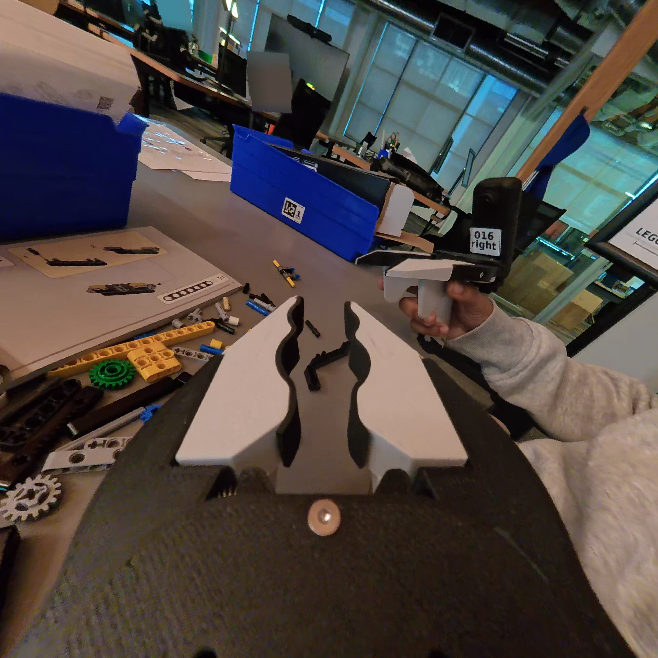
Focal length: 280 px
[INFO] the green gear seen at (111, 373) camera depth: 0.169m.
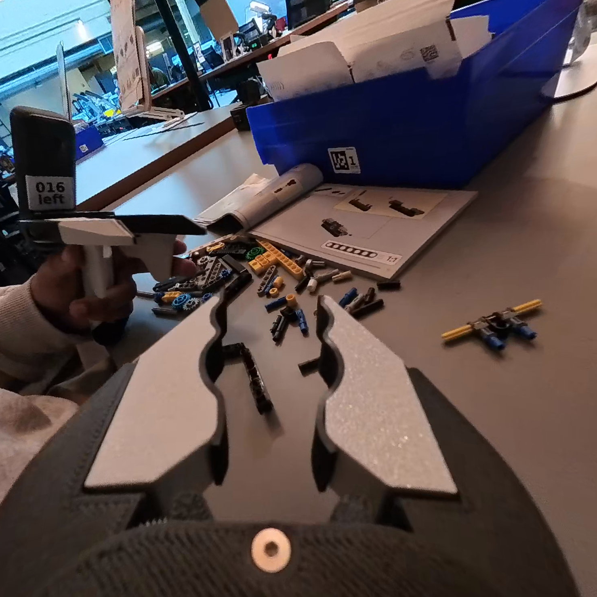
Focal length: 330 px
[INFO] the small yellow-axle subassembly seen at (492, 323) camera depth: 0.191m.
